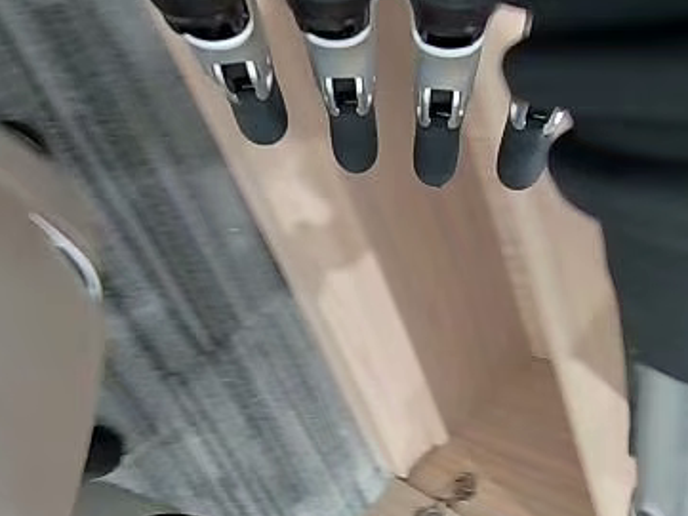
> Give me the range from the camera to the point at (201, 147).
76.2 centimeters
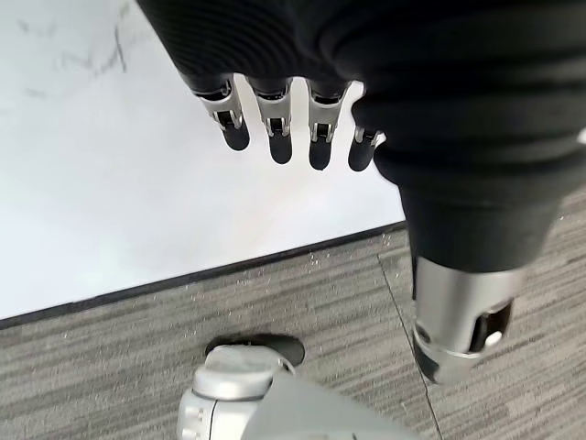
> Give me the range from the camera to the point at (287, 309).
57.5 centimeters
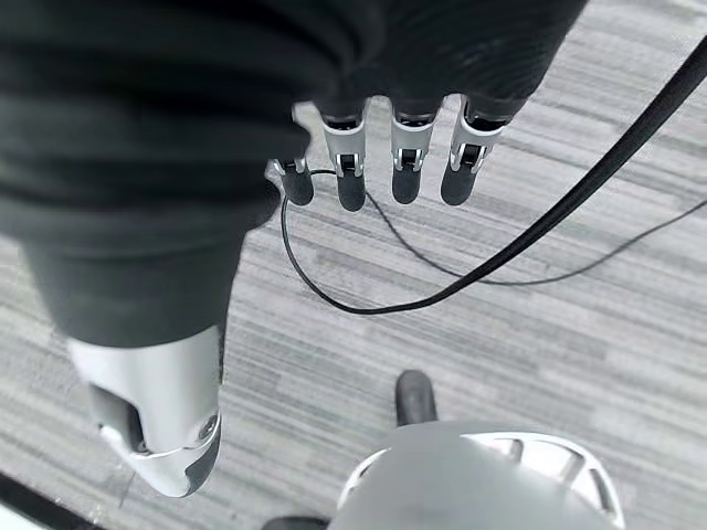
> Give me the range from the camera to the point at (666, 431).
53.6 centimeters
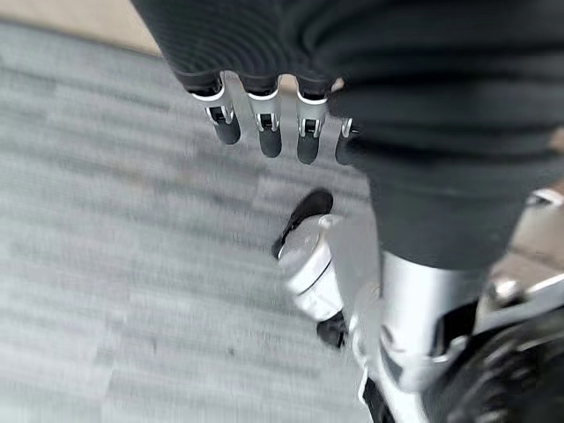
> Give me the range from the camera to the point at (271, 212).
62.5 centimeters
